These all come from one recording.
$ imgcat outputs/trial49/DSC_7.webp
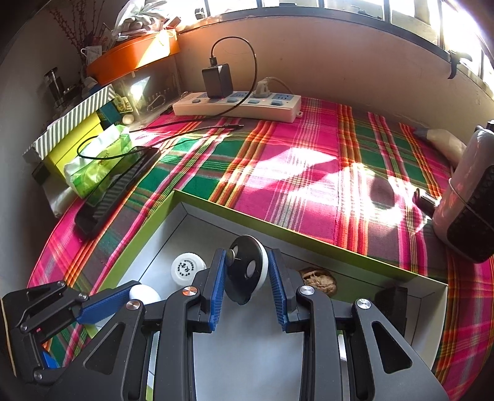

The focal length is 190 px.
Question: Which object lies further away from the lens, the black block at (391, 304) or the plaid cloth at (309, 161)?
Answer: The plaid cloth

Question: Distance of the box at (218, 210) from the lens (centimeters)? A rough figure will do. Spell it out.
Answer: Fourteen centimetres

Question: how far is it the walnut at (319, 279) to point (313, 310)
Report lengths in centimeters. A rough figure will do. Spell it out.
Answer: Four centimetres

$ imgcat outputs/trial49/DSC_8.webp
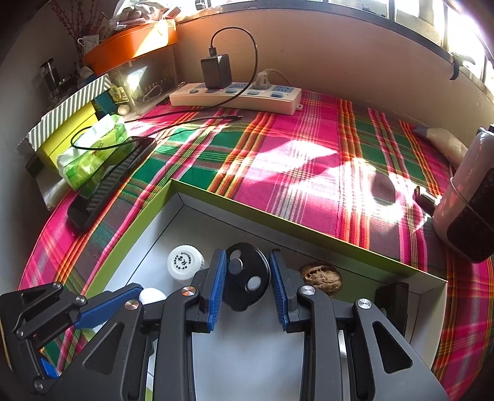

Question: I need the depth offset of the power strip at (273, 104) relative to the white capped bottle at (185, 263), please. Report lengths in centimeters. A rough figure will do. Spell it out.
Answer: Fourteen centimetres

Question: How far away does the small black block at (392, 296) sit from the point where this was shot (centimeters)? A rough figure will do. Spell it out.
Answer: Eight centimetres

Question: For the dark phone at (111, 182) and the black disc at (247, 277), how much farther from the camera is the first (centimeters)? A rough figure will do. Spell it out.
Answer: Nine centimetres

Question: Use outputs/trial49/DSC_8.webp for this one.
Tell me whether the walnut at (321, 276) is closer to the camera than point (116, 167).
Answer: Yes

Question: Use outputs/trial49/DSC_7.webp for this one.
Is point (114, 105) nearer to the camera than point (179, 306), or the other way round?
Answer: Point (179, 306)

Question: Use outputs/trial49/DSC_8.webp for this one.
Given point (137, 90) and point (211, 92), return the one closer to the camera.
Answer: Point (211, 92)

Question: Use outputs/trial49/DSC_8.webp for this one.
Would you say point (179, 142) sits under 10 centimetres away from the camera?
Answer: No

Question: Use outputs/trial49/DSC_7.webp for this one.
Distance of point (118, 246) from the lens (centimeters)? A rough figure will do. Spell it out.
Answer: Seventeen centimetres

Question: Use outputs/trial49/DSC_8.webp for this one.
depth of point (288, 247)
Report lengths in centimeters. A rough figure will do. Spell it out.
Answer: Fourteen centimetres

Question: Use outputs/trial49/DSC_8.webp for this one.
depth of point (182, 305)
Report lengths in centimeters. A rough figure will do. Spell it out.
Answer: Seven centimetres

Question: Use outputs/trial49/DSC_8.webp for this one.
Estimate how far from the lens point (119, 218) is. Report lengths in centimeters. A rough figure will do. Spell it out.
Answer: Seventeen centimetres

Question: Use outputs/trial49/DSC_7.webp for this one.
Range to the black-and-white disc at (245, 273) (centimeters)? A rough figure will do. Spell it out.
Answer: Ten centimetres

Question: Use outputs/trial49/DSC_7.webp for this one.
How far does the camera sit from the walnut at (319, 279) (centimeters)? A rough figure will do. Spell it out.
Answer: Ten centimetres

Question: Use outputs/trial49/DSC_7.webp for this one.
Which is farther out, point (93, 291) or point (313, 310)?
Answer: Point (93, 291)

